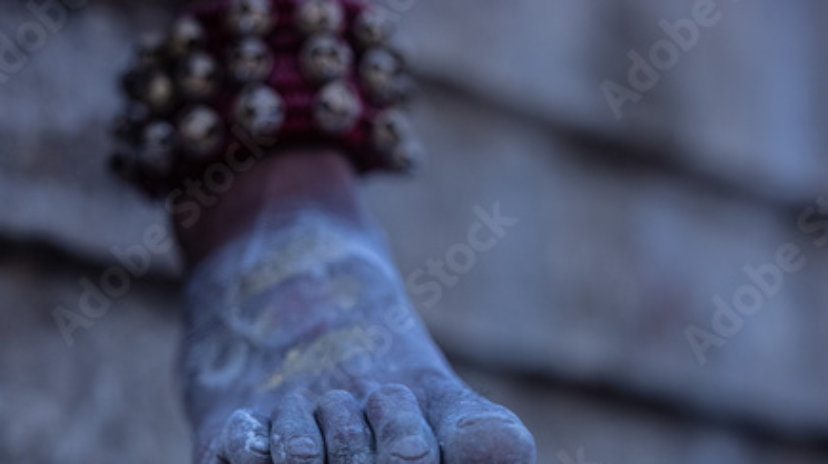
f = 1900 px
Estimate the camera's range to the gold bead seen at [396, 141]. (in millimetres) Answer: The estimated depth of the gold bead seen at [396, 141] from the camera is 411 mm.
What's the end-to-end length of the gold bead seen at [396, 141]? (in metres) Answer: The length of the gold bead seen at [396, 141] is about 0.014 m.
